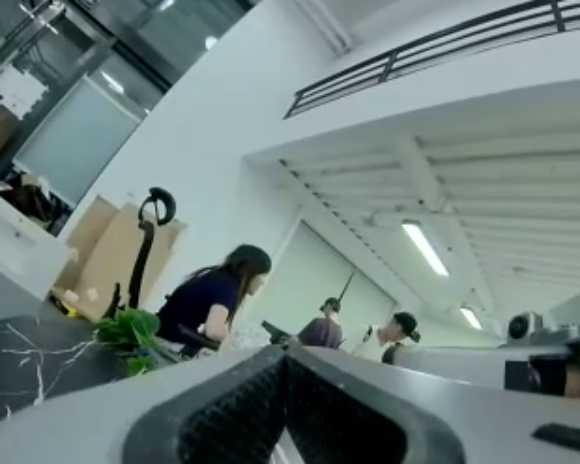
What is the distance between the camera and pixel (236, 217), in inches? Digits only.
134.1

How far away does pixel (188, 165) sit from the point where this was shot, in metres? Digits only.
2.989

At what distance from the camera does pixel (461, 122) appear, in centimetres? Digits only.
150.5

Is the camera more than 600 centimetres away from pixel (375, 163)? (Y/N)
N.

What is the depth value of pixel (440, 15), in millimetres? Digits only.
2581

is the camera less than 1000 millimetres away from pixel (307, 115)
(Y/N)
N.

